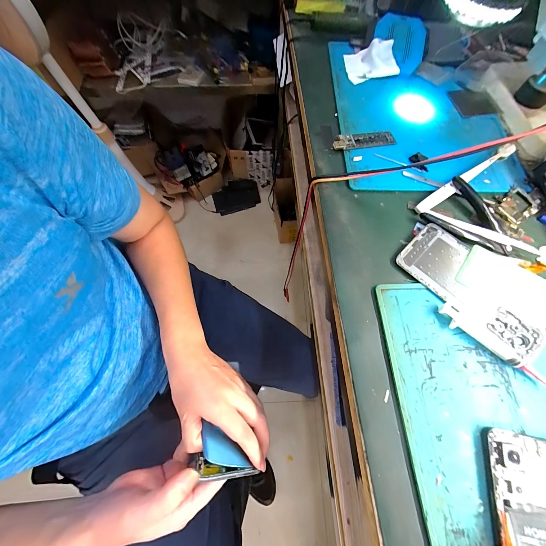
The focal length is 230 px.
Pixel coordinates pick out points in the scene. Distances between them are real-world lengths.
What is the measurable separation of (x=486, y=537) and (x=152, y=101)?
69.69 inches

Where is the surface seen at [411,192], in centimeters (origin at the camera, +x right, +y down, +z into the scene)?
(18.5, -10.8, 31.3)

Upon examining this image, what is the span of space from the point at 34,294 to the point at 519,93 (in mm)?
648

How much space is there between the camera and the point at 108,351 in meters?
0.281

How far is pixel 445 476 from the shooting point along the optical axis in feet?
0.641

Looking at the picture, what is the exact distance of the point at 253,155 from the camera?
1.116m

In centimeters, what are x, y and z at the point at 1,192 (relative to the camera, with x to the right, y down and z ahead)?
(-17.0, -5.0, 14.6)

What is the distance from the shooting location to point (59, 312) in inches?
8.19

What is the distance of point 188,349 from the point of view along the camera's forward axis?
0.290 meters

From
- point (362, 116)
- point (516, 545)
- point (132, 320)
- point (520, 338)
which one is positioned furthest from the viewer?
point (362, 116)

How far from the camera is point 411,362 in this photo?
22.9 cm

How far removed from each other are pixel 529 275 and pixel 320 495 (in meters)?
0.897

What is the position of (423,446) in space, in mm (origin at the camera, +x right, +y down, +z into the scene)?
(130, 151, 203)

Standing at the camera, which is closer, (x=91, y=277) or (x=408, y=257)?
(x=91, y=277)

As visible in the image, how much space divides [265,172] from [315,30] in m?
0.787

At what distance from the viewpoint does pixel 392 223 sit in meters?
0.297

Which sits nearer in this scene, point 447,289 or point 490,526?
point 490,526

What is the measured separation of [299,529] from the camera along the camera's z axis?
2.471ft

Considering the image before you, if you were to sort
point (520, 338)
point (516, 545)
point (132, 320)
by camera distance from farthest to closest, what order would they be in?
point (132, 320) → point (520, 338) → point (516, 545)

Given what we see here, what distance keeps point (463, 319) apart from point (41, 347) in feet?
1.330

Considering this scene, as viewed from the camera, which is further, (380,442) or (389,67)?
(389,67)

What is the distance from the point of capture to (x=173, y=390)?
0.891ft

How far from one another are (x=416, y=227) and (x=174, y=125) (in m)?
1.526
